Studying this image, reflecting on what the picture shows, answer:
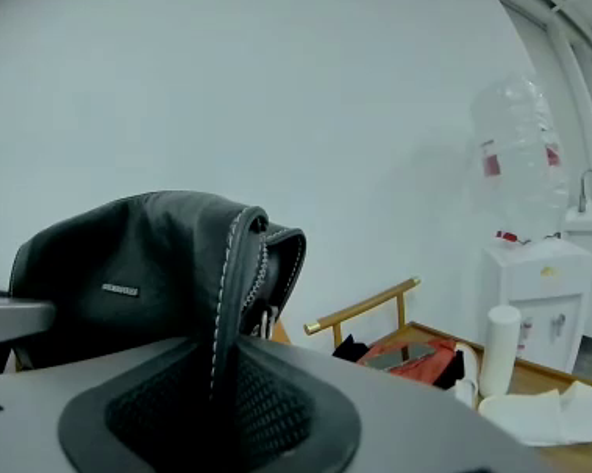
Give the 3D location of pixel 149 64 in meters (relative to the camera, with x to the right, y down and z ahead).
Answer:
(-0.426, -0.551, 0.532)

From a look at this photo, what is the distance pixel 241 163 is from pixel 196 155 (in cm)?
13.2

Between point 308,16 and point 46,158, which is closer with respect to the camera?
point 46,158

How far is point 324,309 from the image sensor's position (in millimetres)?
716

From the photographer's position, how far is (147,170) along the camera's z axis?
55.6 cm

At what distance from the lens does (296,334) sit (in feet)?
2.278

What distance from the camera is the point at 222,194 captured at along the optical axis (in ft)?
2.042

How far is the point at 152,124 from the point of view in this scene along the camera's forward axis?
551 mm

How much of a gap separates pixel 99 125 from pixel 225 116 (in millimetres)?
402

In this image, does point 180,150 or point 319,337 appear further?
point 319,337

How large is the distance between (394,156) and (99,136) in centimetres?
93.6

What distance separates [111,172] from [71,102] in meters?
0.321

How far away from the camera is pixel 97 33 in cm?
46.2

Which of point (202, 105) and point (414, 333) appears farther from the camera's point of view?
point (414, 333)

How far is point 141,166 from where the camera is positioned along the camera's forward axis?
549 millimetres

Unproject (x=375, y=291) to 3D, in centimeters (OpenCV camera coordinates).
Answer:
(25.1, 16.8, 75.9)

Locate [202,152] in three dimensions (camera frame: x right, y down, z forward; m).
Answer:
(-0.254, -0.239, 0.600)

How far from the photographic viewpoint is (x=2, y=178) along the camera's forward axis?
0.392m

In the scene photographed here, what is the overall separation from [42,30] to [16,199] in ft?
2.423

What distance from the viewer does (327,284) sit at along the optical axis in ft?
2.349

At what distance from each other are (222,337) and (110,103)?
80.5 cm
